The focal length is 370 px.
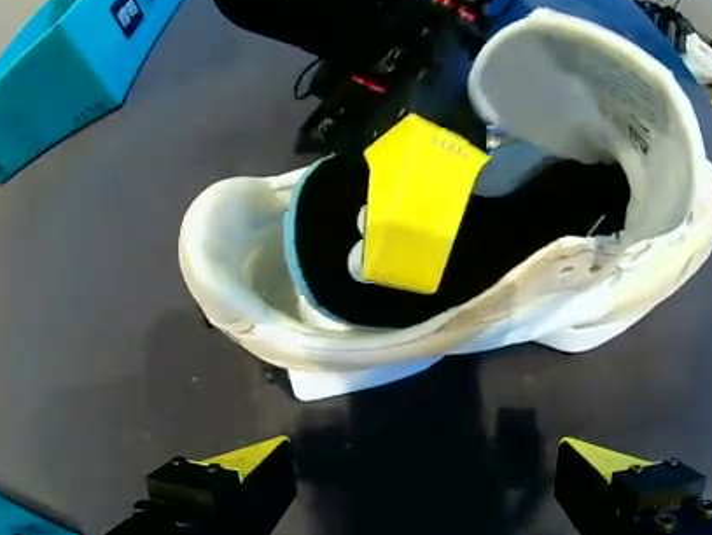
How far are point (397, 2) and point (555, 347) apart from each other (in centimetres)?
17.8

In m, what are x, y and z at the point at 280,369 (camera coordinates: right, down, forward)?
(-0.044, 0.056, 0.200)

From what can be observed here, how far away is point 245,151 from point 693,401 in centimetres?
35.9

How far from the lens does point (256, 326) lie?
0.359 ft

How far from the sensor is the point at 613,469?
6.3 centimetres

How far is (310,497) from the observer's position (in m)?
0.173

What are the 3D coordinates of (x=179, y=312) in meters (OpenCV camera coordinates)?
(-0.117, 0.026, 0.223)

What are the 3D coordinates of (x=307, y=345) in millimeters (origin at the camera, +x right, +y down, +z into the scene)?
(-16, 24, 113)

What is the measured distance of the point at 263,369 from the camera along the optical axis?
0.661ft

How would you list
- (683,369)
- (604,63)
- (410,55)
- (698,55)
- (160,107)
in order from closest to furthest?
(604,63)
(410,55)
(683,369)
(160,107)
(698,55)

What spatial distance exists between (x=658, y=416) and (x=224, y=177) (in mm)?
332

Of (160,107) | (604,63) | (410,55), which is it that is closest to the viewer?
(604,63)

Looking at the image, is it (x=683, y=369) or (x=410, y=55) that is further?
(x=683, y=369)

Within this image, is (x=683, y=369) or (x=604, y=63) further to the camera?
(x=683, y=369)

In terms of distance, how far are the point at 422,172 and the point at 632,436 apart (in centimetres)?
19.8

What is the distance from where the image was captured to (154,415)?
0.662ft

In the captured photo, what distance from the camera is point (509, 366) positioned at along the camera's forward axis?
182 millimetres

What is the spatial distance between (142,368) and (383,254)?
209 mm

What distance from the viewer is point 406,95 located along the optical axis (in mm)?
89

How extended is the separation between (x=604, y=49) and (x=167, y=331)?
10.16 inches

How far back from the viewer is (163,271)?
0.235m

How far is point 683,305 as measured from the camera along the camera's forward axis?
0.174 meters

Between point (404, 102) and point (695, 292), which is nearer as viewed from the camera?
point (404, 102)
